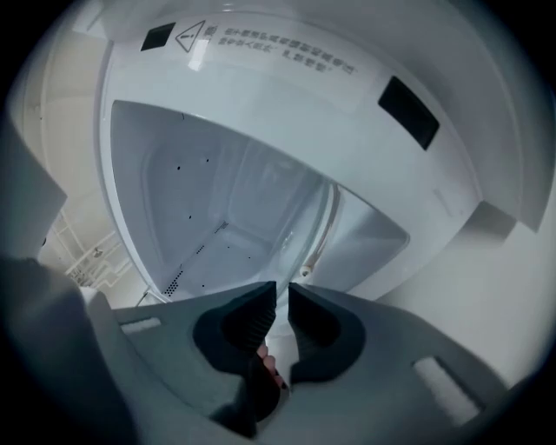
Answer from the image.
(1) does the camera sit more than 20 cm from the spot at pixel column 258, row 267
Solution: yes
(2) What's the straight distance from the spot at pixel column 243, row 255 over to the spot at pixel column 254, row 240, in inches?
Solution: roughly 2.2 in
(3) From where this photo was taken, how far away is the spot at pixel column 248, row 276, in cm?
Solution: roughly 29.7 cm
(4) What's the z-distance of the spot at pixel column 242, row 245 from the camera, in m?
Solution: roughly 0.343 m
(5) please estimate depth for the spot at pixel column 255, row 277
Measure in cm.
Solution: roughly 30.3 cm
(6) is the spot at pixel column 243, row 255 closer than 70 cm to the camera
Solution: yes
